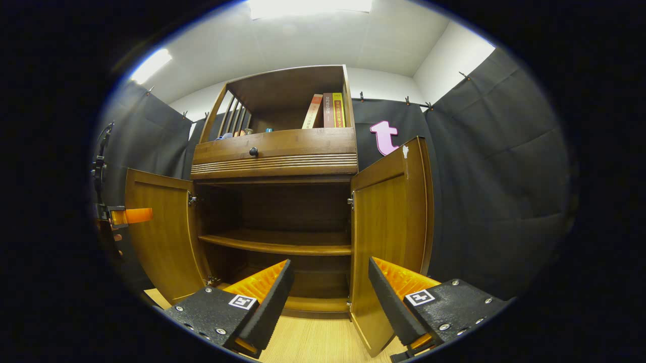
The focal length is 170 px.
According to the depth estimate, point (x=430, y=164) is 14 centimeters from the camera.
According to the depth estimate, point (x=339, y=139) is 44 centimeters from the camera.
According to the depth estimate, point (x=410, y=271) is 10 centimeters from the camera.
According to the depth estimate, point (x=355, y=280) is 38 centimeters from the camera.
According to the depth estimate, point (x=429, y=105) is 99 centimeters from the camera.
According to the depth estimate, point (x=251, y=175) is 44 centimeters from the camera.
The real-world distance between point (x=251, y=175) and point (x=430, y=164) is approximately 44 centimeters.
